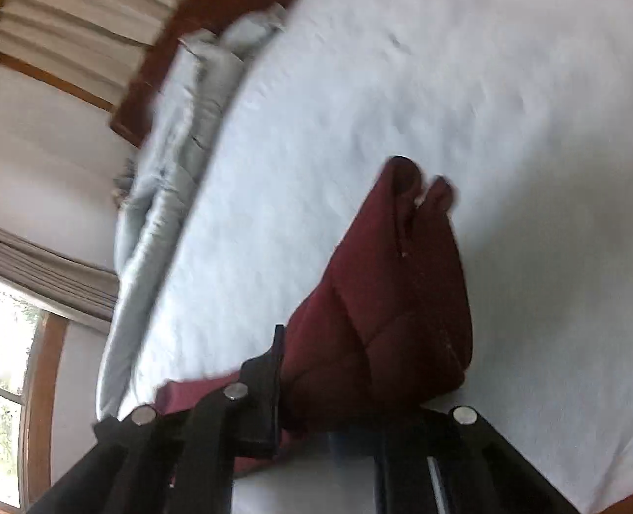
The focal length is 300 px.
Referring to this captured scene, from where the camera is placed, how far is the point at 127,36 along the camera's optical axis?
1.23 metres

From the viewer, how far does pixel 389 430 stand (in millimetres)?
66

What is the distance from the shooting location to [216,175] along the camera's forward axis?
90.3cm

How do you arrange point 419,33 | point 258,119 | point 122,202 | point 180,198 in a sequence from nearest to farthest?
1. point 419,33
2. point 258,119
3. point 180,198
4. point 122,202

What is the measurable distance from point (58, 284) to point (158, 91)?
1359 mm

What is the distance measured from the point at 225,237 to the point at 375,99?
0.43m

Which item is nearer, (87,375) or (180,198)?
(180,198)

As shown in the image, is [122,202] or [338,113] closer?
[338,113]

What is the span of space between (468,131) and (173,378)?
0.68m

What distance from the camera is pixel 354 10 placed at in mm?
574

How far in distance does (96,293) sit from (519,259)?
1855 millimetres

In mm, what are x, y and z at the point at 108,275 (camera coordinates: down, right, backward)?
(105, -1234, -1474)

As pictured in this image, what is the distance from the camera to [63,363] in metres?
1.11

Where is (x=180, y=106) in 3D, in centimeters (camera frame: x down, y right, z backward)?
(-63.6, -56.0, -105.6)

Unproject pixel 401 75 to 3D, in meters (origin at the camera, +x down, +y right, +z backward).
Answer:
(-0.241, 0.116, -0.336)

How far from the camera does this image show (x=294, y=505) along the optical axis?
0.22m

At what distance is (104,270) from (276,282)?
5.337 ft

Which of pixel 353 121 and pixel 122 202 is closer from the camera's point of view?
pixel 353 121

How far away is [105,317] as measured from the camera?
1.37 m

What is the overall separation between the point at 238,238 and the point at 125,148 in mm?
1950

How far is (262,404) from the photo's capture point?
3.08 inches

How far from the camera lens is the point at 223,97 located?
1.10 metres

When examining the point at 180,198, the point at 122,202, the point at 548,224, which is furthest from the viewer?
the point at 122,202
